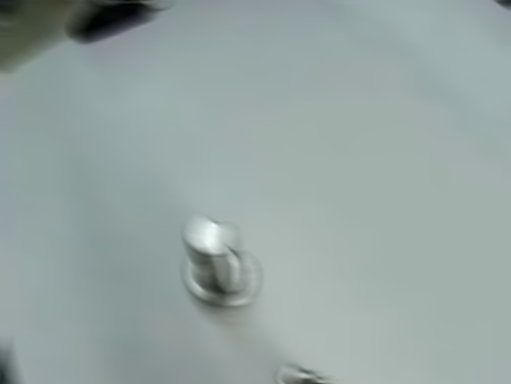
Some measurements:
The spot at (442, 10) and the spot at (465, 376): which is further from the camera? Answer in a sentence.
The spot at (442, 10) is farther.
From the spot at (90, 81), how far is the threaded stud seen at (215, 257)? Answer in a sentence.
I'd say 0.298m.
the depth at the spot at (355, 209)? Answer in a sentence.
I'd say 0.227m.
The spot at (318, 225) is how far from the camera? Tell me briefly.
Depth: 0.220m.
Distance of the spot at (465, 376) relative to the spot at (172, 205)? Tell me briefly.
0.235m or so.
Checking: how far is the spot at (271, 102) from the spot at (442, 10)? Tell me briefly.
0.484m or so.
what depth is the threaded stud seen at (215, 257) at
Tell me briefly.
Looks like 0.143m.
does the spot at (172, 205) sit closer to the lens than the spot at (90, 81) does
Yes
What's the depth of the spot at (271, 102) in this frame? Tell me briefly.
Roughly 0.291m from the viewpoint.
